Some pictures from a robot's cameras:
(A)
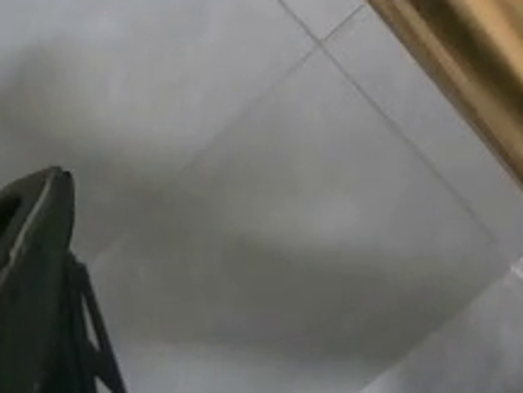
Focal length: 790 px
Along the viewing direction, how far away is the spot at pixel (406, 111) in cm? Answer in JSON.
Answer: {"answer_cm": 72.7}
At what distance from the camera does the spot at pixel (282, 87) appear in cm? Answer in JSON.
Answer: {"answer_cm": 69.9}
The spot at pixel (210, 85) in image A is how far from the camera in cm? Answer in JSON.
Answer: {"answer_cm": 69.0}
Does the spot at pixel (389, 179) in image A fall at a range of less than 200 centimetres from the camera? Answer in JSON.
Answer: {"answer": true}
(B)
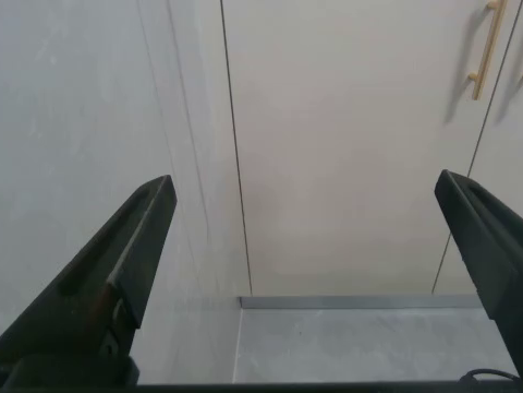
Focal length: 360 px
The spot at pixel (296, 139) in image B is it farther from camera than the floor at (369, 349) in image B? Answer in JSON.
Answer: {"answer": false}
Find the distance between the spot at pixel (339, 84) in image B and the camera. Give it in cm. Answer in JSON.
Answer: {"answer_cm": 52.7}
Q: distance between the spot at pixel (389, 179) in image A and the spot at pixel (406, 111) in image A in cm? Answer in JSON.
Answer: {"answer_cm": 7.8}
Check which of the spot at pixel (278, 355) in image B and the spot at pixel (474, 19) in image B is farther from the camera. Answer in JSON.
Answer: {"answer": "spot at pixel (278, 355) in image B"}
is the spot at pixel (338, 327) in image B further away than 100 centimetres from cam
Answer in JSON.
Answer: {"answer": false}
